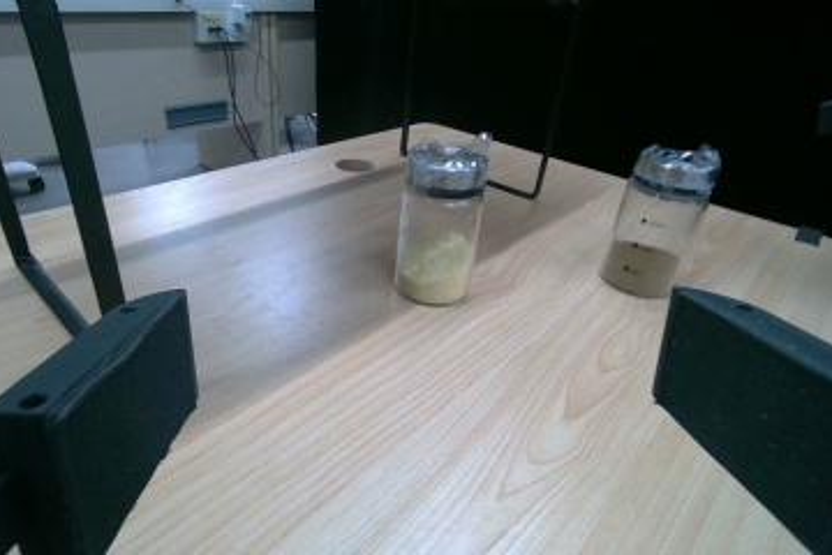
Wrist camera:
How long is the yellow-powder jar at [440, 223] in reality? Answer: ~129 millimetres.
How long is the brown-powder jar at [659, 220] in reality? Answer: ~129 millimetres.
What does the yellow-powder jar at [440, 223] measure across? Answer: ~63 millimetres.
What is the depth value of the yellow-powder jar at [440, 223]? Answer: ~384 millimetres.
